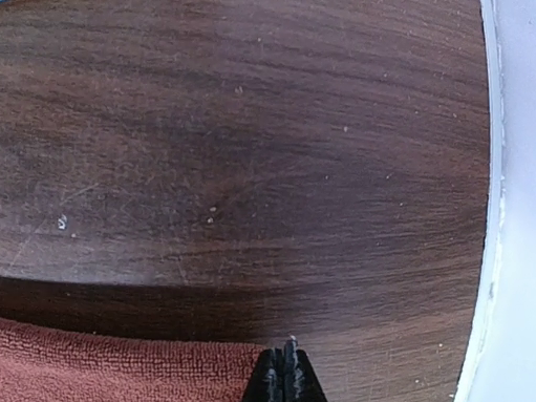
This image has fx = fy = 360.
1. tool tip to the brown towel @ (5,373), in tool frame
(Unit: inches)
4 left, 1 down and 0 back
